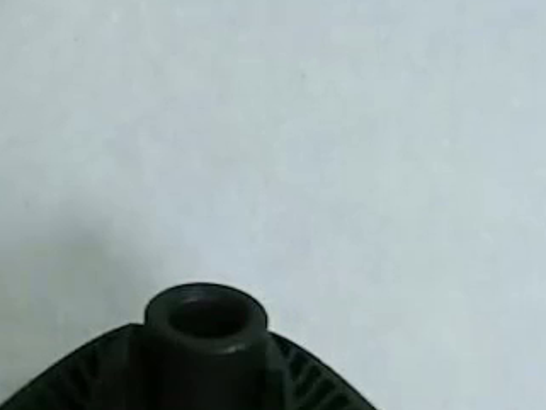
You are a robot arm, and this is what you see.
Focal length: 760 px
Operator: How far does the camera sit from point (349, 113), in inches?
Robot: 7.2 in or so.
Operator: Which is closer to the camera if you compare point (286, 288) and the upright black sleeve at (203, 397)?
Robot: That would be the upright black sleeve at (203, 397).
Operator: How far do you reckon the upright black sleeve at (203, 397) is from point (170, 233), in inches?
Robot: 2.3 in
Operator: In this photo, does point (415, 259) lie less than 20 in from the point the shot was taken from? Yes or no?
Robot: Yes
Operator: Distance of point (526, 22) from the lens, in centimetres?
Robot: Its depth is about 19.9 cm.
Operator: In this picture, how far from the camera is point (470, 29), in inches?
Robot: I'd estimate 7.7 in.
